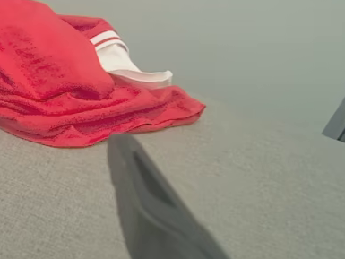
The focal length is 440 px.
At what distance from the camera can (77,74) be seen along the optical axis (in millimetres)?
367

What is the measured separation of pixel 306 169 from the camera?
45.4 centimetres

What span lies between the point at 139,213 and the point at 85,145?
0.909ft

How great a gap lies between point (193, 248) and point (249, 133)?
1.359 feet

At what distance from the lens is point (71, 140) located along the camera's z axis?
35.3cm

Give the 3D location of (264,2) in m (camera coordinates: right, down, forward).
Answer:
(0.143, -0.205, 0.778)

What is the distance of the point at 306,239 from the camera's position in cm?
36.0

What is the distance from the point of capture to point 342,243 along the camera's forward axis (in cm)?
37.1

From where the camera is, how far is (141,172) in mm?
96

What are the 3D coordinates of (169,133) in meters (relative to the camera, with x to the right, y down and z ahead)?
(-0.003, 0.003, 0.425)

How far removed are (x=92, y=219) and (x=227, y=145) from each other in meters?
0.179

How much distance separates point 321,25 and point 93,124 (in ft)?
1.760

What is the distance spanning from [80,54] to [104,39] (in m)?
0.099

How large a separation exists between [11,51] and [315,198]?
0.891 feet

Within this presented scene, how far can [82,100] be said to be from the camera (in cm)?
36.7

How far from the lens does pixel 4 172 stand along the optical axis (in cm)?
30.1

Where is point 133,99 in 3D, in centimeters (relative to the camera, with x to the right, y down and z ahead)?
(-3.4, -2.5, 40.0)

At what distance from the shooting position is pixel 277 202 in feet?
1.269
